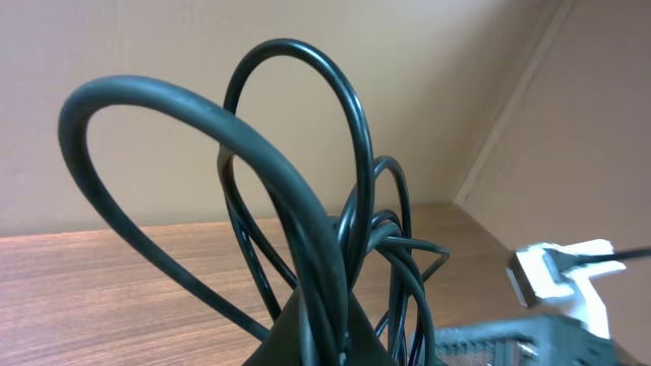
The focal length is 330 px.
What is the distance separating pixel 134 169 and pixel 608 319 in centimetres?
97.6

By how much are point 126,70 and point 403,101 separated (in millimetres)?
525

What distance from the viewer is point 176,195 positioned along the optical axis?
631 mm

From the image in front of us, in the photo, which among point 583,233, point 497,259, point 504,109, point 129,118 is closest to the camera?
point 129,118

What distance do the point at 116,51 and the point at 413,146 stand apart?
63.2cm

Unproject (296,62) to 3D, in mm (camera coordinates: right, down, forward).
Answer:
(-52, -215, 583)

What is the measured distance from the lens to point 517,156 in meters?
0.843

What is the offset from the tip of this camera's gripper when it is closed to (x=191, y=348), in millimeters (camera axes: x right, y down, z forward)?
(-186, 195, 360)

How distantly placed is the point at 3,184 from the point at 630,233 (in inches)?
43.58

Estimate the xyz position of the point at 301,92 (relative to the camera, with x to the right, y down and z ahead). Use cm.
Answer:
(-4.6, -17.2, 61.9)

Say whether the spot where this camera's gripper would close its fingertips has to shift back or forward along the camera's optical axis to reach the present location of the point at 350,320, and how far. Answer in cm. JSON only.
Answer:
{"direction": "back", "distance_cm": 2.5}

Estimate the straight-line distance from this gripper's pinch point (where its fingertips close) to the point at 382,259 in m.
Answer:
0.644

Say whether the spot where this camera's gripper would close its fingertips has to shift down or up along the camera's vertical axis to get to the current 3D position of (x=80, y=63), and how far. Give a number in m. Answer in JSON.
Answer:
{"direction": "up", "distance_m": 0.202}

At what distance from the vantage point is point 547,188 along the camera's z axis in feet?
2.550

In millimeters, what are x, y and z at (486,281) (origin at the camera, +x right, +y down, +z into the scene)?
(361, 219, 735)

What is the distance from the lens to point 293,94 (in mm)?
614

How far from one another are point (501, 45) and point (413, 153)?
1.029 feet

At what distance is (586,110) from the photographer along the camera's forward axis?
27.79 inches

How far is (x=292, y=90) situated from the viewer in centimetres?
61.0

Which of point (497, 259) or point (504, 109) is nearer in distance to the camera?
point (497, 259)

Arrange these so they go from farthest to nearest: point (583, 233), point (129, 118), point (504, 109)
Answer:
point (504, 109), point (583, 233), point (129, 118)

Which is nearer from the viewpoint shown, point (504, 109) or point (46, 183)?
point (46, 183)

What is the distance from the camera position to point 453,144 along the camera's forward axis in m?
0.871

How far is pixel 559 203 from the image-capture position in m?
0.755

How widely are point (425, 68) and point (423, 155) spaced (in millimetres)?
229

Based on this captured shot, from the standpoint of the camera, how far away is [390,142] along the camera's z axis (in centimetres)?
78.0

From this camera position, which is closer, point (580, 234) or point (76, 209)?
point (76, 209)
